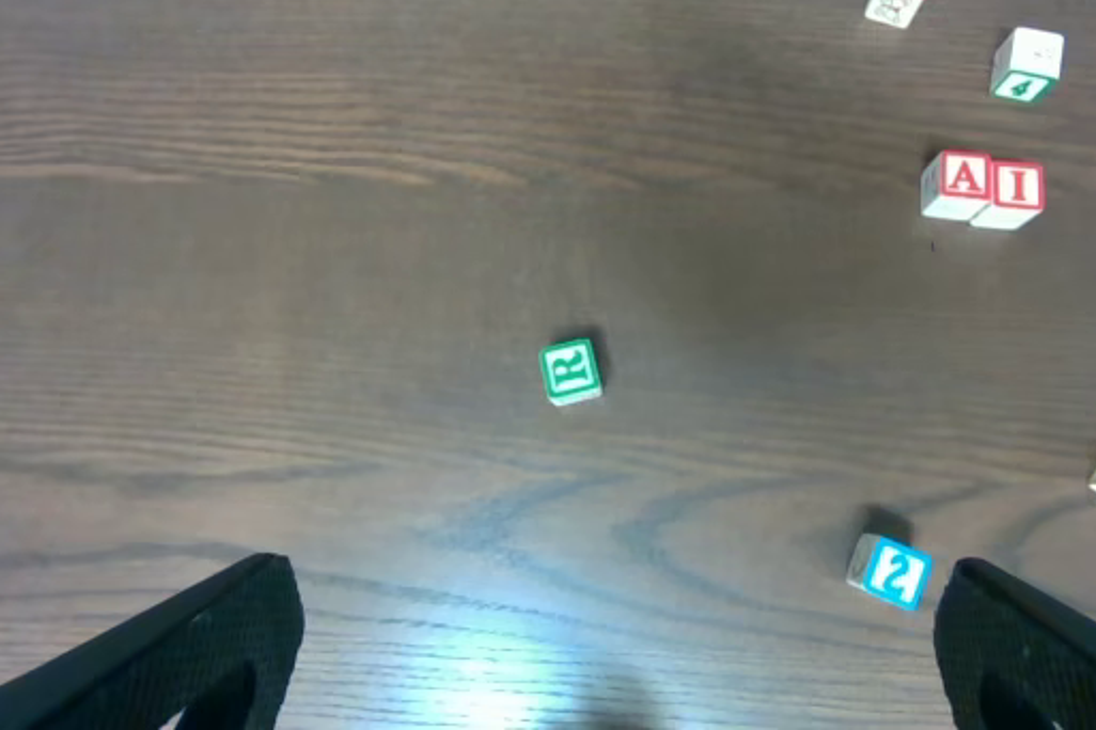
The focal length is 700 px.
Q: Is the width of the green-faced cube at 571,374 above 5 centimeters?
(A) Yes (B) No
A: (B)
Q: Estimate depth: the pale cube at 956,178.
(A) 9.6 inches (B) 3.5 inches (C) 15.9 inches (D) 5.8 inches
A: (C)
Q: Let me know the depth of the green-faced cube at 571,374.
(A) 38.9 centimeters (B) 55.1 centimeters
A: (A)
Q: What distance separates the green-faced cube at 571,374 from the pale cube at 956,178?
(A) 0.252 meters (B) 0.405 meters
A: (A)
